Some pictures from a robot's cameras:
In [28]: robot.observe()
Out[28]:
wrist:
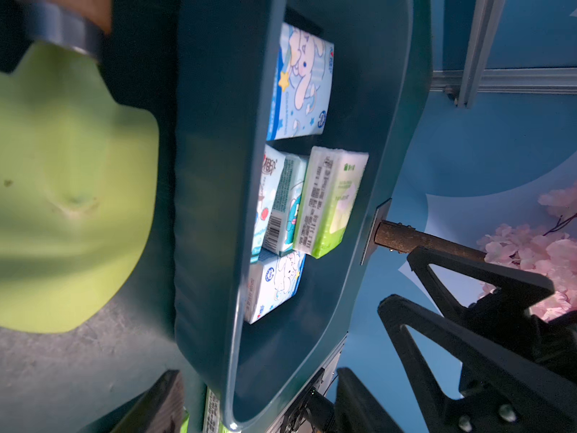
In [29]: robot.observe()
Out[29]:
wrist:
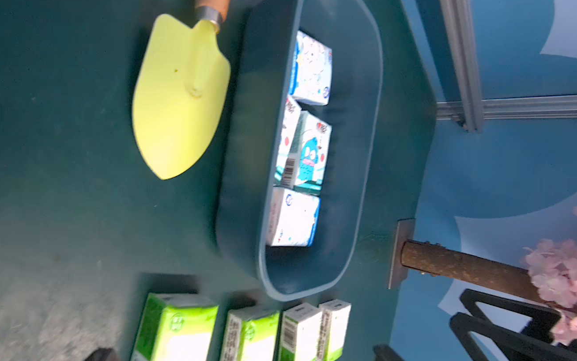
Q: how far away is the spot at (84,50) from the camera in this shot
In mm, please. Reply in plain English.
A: About 150 millimetres from the camera.
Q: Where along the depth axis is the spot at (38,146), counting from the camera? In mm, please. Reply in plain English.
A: Depth: 138 millimetres.
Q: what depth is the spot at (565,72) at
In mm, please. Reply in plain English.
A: Its depth is about 712 millimetres.
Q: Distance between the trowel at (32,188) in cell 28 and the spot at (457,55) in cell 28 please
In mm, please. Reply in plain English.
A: Looks like 748 millimetres.
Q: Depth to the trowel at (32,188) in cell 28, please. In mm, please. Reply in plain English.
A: 71 millimetres or so.
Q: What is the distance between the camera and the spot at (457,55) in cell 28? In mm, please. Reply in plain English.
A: Around 588 millimetres.
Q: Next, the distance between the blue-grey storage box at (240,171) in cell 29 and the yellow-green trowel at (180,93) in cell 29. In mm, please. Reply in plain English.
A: Close to 69 millimetres.
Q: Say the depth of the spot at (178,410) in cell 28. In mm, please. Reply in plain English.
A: Roughly 79 millimetres from the viewpoint.
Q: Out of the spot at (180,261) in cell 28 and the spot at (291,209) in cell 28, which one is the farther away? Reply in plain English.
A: The spot at (291,209) in cell 28 is further away.
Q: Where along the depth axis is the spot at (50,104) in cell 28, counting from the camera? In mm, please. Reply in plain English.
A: It's roughly 69 millimetres from the lens.
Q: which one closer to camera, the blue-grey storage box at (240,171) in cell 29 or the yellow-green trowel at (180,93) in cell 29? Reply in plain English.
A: the yellow-green trowel
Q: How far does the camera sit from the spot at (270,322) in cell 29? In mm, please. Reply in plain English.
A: I'd say 288 millimetres.
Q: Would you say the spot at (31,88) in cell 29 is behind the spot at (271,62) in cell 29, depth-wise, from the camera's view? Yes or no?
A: no
